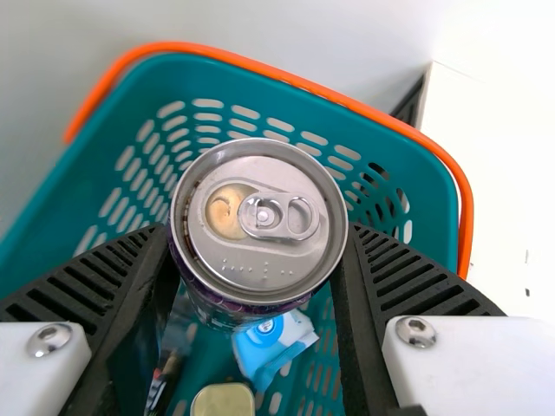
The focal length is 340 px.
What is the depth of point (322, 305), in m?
0.377
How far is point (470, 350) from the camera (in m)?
0.063
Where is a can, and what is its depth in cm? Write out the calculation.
Location: (257, 224)
Opposite edges: (223, 143), (292, 308)
Span in pixels = √((292 - 223)² + (308 - 143)²) = 179 px
Actual span ≈ 5.7 cm
Distance = focal length × actual span / span in pixels = 340 × 5.7 / 179 = 10.8 cm
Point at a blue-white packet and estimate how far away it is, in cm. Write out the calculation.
Location: (263, 348)
Opposite edges: (238, 366), (315, 334)
Span in pixels = √((315 - 238)² + (366 - 334)²) = 83 px
Actual span ≈ 8.3 cm
Distance = focal length × actual span / span in pixels = 340 × 8.3 / 83 = 34.0 cm
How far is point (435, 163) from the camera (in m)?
0.265
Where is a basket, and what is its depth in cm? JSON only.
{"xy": [172, 100], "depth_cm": 28.3}
